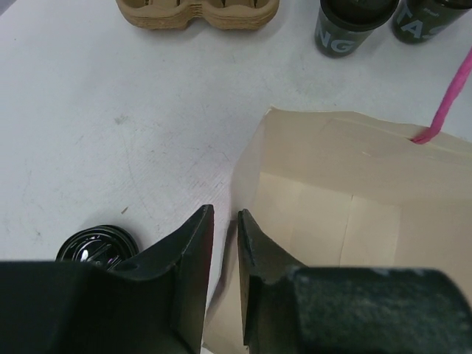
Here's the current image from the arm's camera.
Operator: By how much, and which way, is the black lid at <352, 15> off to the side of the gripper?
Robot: Right 13.2 cm
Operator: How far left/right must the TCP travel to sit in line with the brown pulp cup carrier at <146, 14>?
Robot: Left 11.2 cm
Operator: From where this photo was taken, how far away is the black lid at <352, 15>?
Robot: About 31.7 cm
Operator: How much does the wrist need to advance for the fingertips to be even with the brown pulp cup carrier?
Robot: About 31.1 cm
